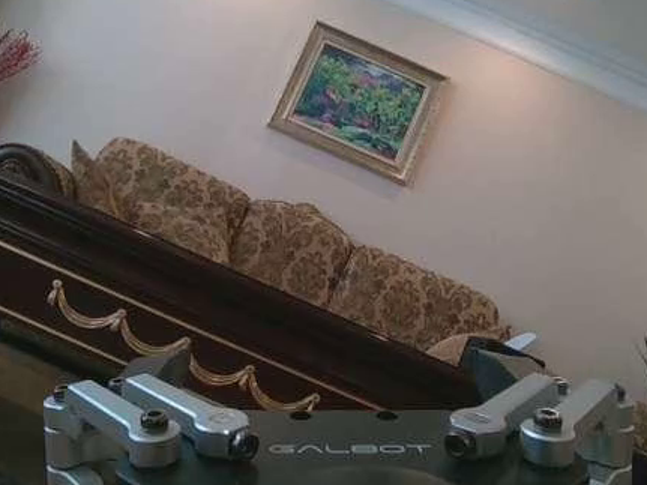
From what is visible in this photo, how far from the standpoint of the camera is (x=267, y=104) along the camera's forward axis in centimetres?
301.8

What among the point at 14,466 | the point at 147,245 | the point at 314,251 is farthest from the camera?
the point at 314,251

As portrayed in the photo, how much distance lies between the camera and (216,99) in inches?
117.97

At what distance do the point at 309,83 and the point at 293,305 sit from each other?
237.4cm

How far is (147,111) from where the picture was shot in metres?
2.95

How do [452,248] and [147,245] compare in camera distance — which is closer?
[147,245]

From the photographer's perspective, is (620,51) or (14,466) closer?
(14,466)

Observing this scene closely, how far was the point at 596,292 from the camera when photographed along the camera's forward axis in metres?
3.04

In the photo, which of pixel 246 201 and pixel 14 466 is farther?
pixel 246 201

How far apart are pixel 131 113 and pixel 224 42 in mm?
613

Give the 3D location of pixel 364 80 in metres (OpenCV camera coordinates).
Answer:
(0.211, -0.852, 3.059)

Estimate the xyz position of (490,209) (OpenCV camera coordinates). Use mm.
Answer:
(856, -172, 3050)

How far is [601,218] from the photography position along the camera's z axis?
121.87 inches

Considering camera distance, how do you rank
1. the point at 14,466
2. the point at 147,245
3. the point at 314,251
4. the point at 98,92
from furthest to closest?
the point at 98,92 > the point at 314,251 > the point at 14,466 > the point at 147,245

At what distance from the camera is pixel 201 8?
305.6 cm

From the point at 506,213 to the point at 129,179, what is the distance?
1874mm

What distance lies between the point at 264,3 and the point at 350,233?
1319 mm

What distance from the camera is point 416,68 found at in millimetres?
3084

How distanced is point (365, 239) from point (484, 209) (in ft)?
2.10

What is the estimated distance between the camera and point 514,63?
3.17 meters

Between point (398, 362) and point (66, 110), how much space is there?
8.631 ft

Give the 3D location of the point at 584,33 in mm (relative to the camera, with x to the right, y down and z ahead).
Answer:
(1380, -1106, 3101)

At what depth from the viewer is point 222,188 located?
8.764 ft
